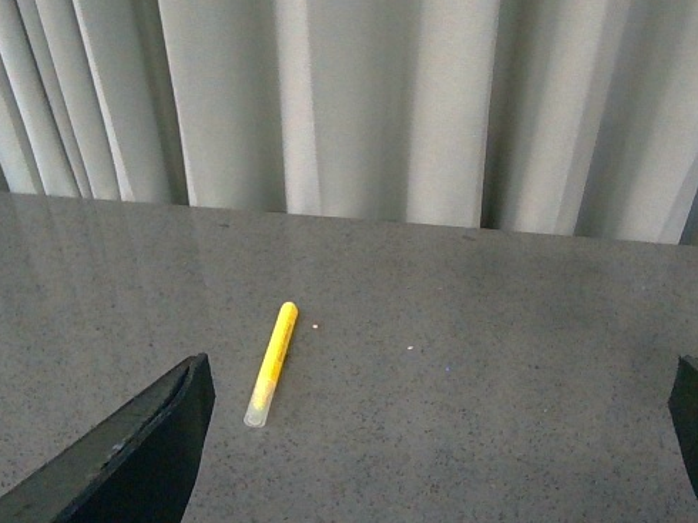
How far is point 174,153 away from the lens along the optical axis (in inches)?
28.09

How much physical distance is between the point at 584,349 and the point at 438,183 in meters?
0.252

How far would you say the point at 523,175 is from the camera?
634mm

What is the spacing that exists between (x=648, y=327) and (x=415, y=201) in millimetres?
289

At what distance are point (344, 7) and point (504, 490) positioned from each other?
0.456 meters

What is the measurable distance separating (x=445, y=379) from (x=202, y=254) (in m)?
0.296

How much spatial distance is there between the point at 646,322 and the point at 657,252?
0.150m

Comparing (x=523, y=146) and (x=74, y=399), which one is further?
(x=523, y=146)

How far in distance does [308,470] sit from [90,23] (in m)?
0.490

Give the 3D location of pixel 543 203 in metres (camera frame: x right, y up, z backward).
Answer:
(0.222, 0.067, -0.636)

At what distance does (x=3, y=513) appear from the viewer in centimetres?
6.5

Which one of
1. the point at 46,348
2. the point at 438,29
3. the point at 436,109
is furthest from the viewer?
the point at 436,109

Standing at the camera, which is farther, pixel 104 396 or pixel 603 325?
pixel 603 325

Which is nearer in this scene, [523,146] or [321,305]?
[321,305]

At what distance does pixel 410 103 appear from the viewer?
621 millimetres

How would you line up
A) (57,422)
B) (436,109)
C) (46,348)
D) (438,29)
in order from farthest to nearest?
(436,109) → (438,29) → (46,348) → (57,422)

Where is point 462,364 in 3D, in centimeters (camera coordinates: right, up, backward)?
(9.4, -8.5, -46.6)

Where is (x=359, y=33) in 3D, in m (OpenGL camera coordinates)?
(0.011, 0.232, -0.576)

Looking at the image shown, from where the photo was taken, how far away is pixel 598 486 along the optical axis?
364mm

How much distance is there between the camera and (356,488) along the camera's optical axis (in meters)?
0.364

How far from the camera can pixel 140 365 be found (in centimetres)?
46.3

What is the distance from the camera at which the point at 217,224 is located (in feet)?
2.187

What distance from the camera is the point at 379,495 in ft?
1.182
